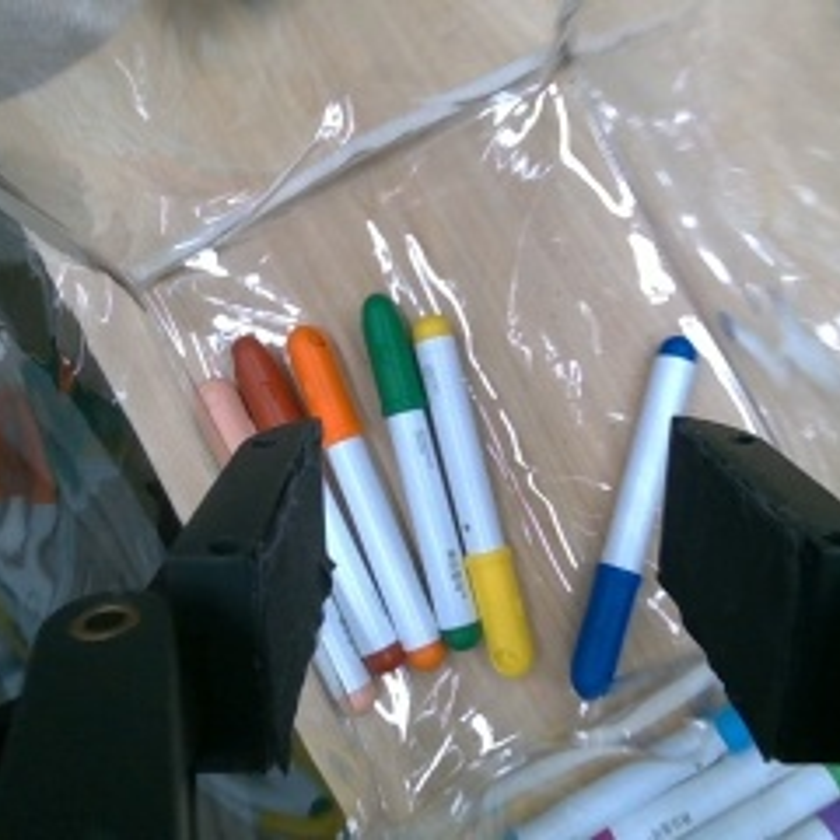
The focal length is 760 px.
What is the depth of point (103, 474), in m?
0.334
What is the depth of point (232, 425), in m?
0.282
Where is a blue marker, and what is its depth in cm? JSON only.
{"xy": [635, 516], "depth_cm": 27.5}
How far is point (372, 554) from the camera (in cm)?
27.6
